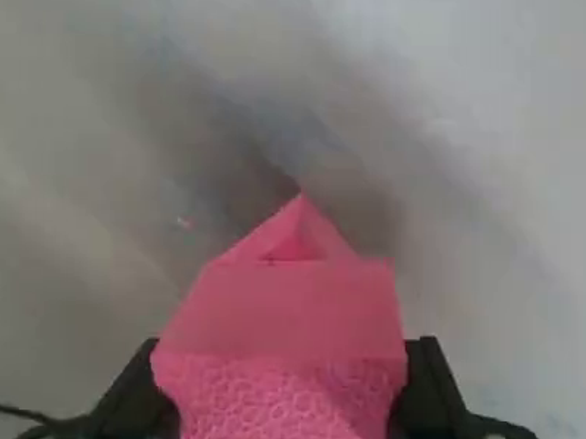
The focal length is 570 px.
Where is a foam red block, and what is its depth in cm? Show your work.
Location: (244, 364)
Edges: (152, 361), (406, 361)
Size in the image = 406 - 152 = 254 px
Real size ≈ 5.2 cm
Depth = focal length × real size / size in the image = 570 × 5.2 / 254 = 11.7 cm
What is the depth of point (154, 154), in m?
0.247
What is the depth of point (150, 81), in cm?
24.0
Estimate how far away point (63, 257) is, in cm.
26.0
